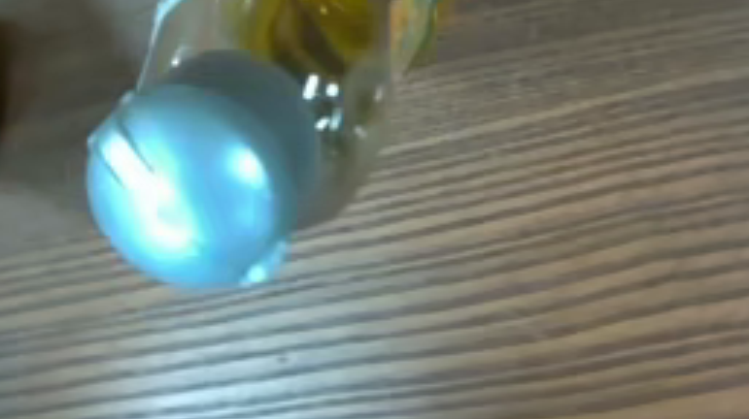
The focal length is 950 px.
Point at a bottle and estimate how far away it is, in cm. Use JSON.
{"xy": [234, 146], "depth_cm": 12.8}
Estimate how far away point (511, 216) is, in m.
0.294
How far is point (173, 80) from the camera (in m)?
0.134
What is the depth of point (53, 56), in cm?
31.7
